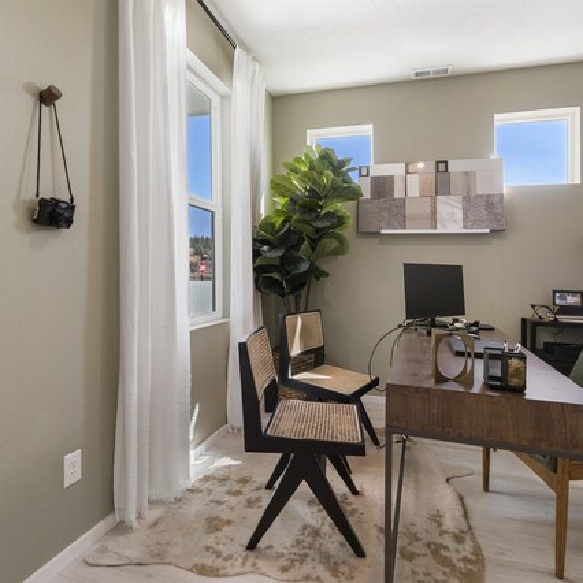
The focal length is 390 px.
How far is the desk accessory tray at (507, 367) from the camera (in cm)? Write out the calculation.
Opposite edges: (504, 347), (504, 390)
Physical span ≈ 13.8 cm
Span in pixels = 390 - 347 = 43 px
Distance from the camera = focal length × physical span / span in pixels = 390 × 13.8 / 43 = 125.2 cm
